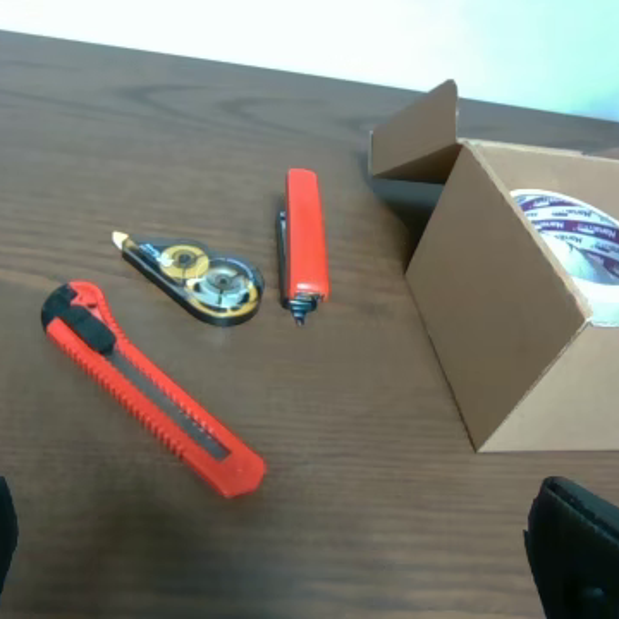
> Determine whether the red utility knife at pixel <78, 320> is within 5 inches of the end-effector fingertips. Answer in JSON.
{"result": false}
